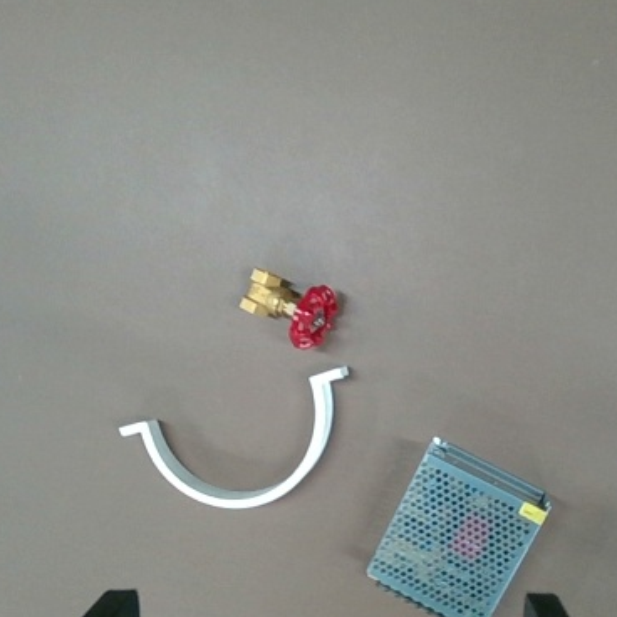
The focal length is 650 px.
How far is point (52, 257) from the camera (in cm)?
56.1
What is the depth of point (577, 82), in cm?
47.7
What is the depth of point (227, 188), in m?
0.529
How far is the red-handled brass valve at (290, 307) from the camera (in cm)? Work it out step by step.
Physical size ~ 7.1 cm
Endpoints: (248, 291), (331, 324)
Size in the image = sqrt((331 - 248)**2 + (324 - 291)**2) = 89 px
Distance = focal length * physical size / size in the image = 650 * 7.1 / 89 = 51.9 cm
